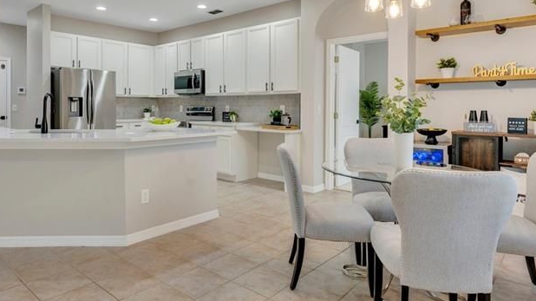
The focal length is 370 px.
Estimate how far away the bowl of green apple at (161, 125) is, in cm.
380.7
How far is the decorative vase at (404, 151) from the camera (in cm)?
239.5
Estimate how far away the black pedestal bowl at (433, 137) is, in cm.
387.5
